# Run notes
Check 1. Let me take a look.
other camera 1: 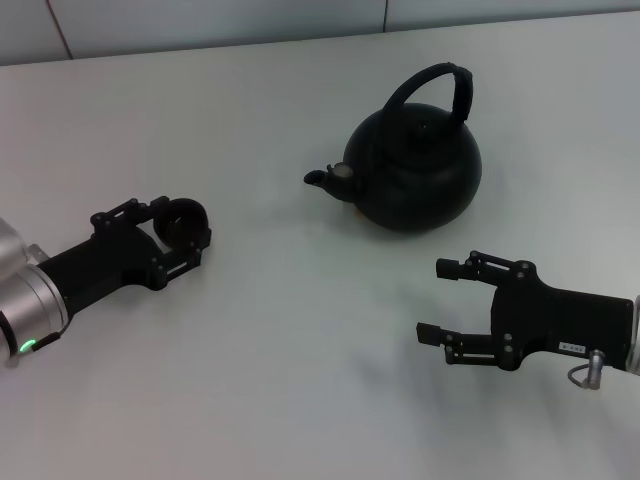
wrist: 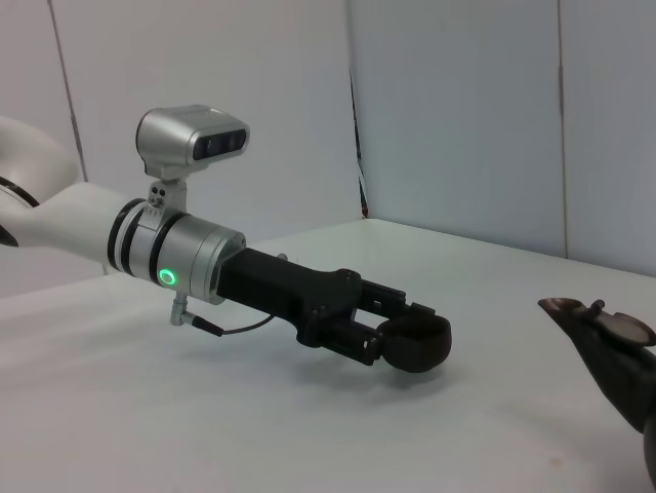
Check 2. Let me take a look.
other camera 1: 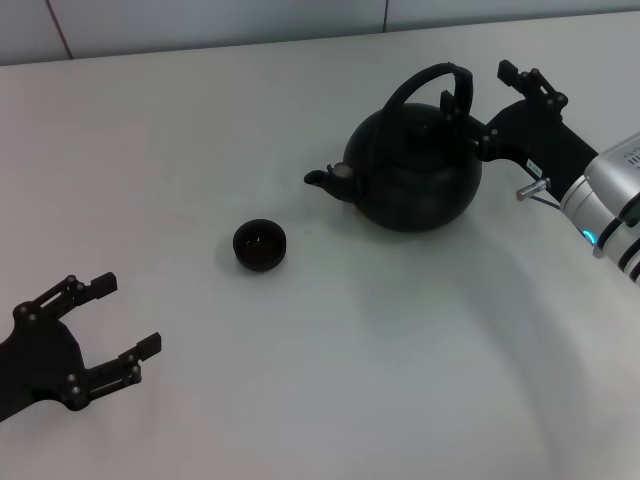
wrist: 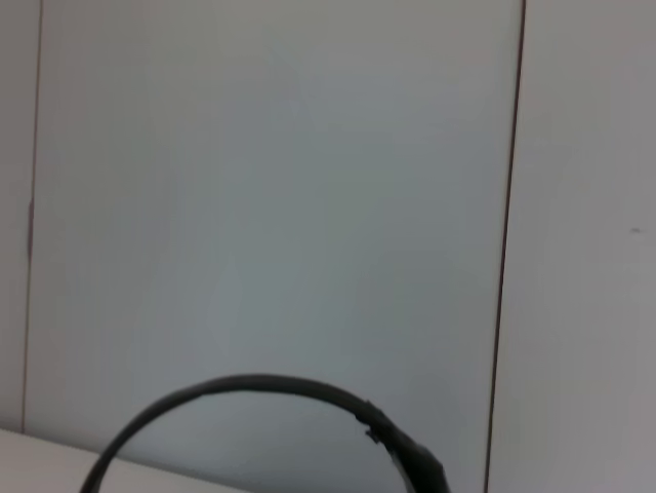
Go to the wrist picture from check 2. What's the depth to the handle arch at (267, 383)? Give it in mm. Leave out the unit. 469
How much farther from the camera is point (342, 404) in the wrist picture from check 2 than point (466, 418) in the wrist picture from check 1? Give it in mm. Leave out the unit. 67
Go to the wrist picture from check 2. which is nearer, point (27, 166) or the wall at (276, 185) wall at (276, 185)
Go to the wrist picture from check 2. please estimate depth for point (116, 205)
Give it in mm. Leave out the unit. 511
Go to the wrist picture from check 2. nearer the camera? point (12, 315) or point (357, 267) point (357, 267)
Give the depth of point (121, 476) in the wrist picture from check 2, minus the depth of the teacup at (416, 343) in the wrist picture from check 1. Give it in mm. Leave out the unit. 70
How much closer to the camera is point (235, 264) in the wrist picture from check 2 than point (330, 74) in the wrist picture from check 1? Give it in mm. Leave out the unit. 453
